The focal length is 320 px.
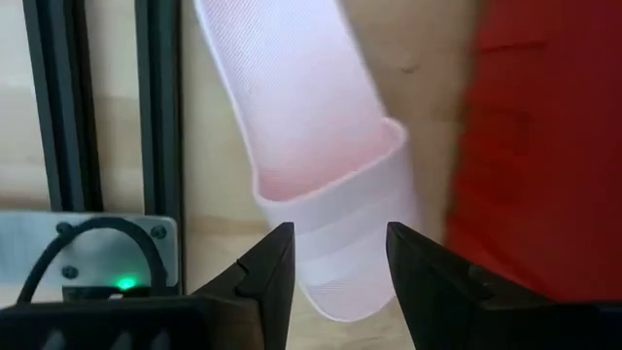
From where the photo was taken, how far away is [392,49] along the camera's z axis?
0.219 meters

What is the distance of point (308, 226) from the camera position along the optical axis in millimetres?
179

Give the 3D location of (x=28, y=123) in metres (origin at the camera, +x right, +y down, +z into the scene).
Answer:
(-0.179, -0.035, 0.196)

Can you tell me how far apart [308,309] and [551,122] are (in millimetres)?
214

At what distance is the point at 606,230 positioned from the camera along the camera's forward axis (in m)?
0.129

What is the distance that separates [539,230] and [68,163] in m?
0.276

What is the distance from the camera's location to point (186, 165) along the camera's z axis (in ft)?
0.731

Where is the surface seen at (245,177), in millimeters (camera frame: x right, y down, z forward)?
(-50, -1, 230)

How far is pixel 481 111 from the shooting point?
213mm

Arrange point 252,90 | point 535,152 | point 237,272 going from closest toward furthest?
point 237,272
point 535,152
point 252,90

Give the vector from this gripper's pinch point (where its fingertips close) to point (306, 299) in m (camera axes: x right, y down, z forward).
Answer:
(-0.016, 0.081, 0.150)

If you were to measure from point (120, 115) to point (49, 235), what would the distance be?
0.088 m

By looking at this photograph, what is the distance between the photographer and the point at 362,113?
21.7 cm

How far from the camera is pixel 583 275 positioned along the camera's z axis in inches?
5.44

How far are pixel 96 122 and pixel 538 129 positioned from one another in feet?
0.869

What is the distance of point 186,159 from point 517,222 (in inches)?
8.45

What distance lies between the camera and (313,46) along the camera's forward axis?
0.205 m

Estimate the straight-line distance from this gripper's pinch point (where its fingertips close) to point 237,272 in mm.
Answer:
49

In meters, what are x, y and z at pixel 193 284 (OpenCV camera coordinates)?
(-0.094, 0.082, 0.244)

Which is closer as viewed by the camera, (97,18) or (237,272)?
(237,272)

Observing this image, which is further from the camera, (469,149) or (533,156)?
(469,149)

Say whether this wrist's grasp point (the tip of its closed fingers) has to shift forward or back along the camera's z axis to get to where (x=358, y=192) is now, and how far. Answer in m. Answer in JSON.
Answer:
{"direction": "forward", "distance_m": 0.069}

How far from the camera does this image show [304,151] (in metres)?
0.218

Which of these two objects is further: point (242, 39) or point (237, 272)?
point (242, 39)

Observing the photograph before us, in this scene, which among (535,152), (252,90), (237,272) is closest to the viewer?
(237,272)

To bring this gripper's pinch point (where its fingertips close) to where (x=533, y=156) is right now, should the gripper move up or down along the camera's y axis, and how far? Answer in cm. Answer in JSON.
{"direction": "up", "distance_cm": 3.1}

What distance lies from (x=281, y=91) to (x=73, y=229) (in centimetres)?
15.9
